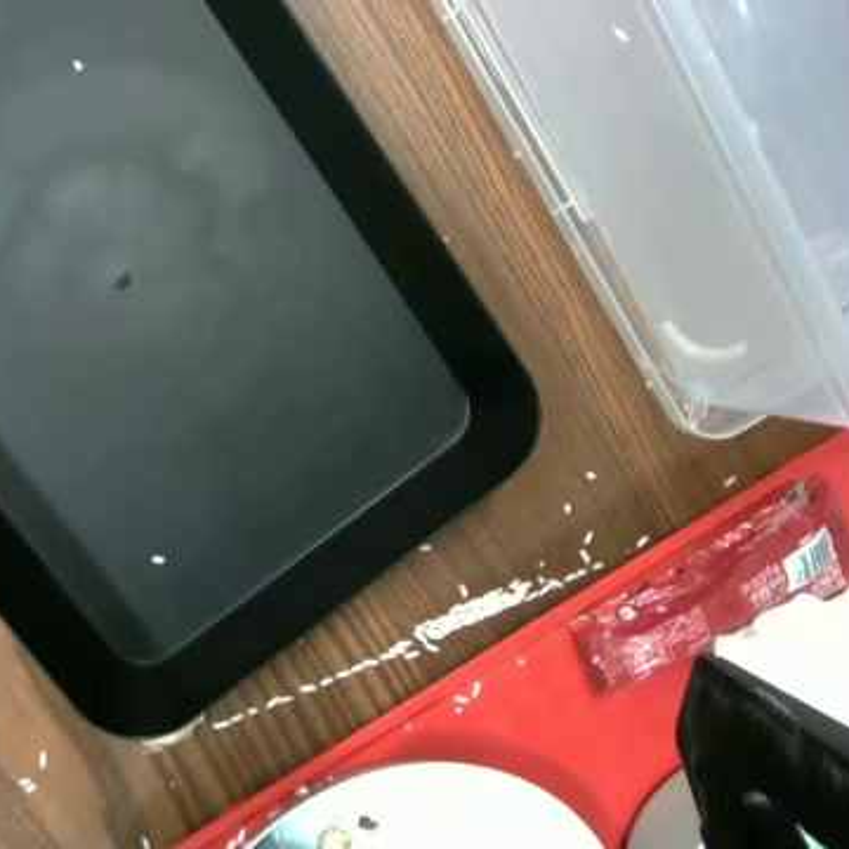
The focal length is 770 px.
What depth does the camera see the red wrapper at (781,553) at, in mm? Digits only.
319
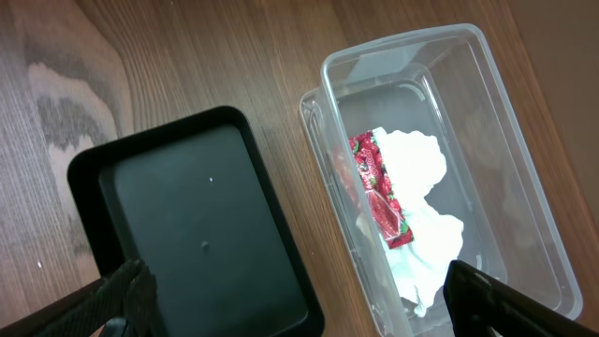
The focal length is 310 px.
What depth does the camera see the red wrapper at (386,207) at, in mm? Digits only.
345
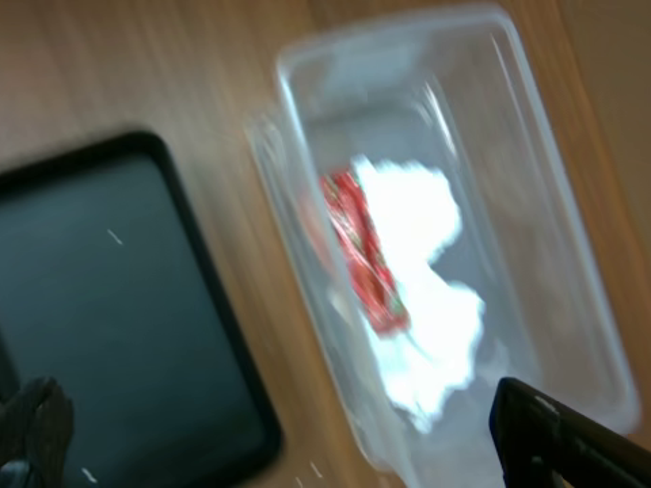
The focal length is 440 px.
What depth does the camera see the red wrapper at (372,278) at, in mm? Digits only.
347
